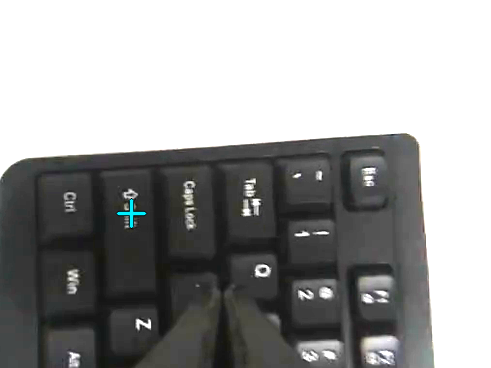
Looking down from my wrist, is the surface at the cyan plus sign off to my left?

Yes.

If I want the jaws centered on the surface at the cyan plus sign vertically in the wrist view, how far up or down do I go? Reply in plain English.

2.1cm up relative to the gripper axis.

